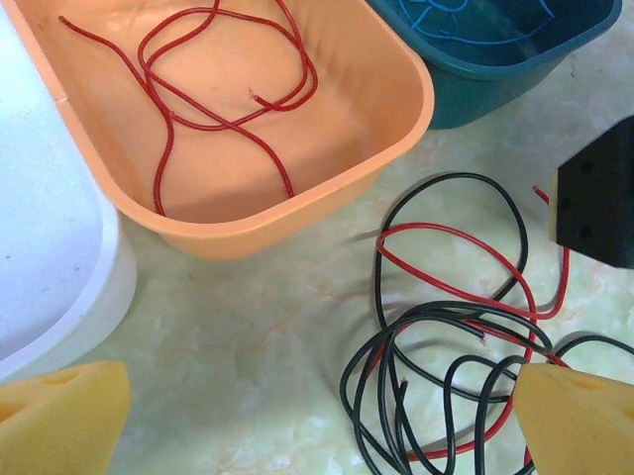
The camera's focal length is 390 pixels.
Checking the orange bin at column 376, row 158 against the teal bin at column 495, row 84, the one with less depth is the orange bin.
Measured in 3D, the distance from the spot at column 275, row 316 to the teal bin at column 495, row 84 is 17.1 cm.
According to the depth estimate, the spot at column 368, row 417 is 19.2 cm from the camera.
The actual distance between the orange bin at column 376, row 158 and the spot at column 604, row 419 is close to 12.7 cm.
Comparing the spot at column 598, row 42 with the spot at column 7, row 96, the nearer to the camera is the spot at column 7, row 96.
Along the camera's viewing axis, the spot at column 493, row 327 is 21.1 cm out.
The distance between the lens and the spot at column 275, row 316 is 20.6 cm.
